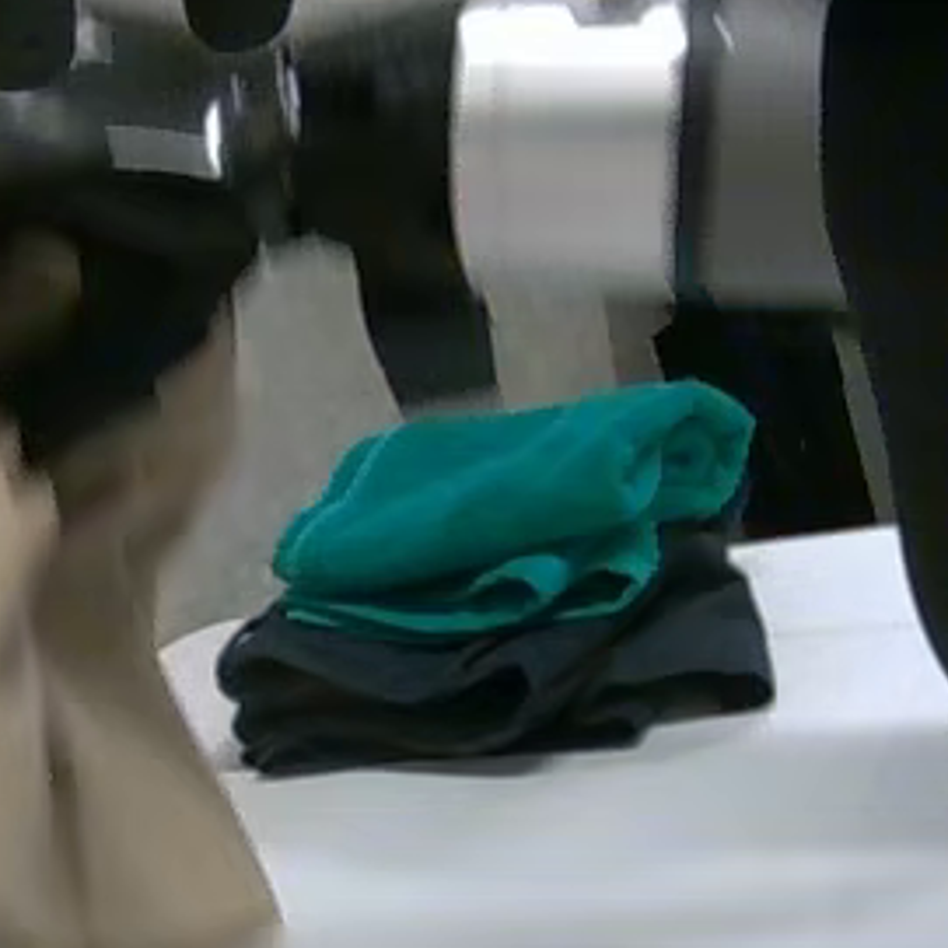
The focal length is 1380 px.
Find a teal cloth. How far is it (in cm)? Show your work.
Location: (456, 526)
Edges: (279, 554), (738, 481)
Apparent size = sqrt((738 - 279)^2 + (554 - 481)^2) = 465 px
Actual size ≈ 22.6 cm
Depth = focal length * actual size / apparent size = 1380 * 22.6 / 465 = 67.1 cm
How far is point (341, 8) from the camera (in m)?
1.330
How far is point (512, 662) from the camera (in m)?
0.592
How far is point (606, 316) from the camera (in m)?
1.747
